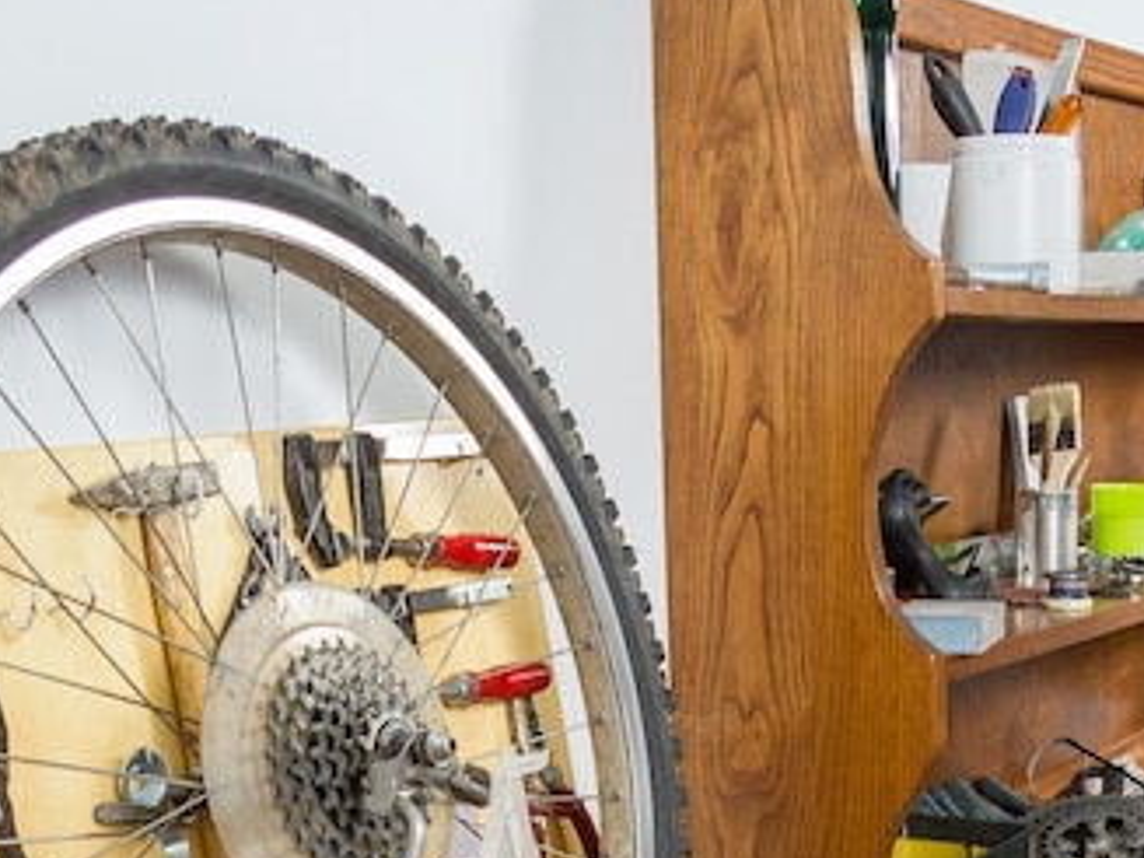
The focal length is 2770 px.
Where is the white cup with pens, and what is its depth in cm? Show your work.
Location: (1012, 173)
Edges: (1002, 54), (1023, 285)
Size in pixels = √((1023 − 1002)² + (285 − 54)²) = 232 px
True size ≈ 16.8 cm
Depth = focal length × true size ÷ size in pixels = 2770 × 16.8 ÷ 232 = 200.6 cm
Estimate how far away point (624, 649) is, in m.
1.611
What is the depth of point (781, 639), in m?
1.846
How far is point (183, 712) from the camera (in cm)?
141.3
